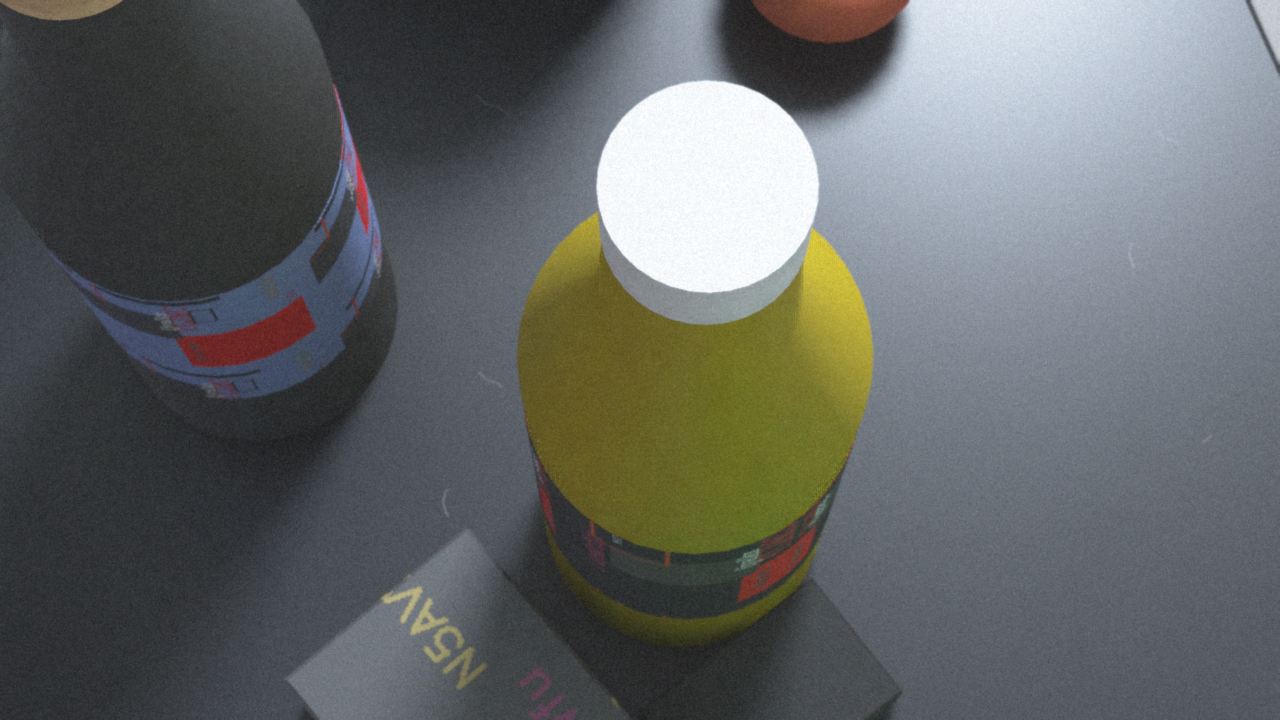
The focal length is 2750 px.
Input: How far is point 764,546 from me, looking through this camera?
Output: 19.2 in
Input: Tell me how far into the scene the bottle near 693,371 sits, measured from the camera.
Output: 16.1 in
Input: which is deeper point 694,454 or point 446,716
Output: point 446,716
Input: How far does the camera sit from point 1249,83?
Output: 24.4 in
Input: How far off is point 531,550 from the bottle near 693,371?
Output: 7.5 in
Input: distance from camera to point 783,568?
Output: 20.8 in
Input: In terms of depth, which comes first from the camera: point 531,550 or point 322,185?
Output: point 322,185
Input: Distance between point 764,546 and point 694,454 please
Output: 2.2 in
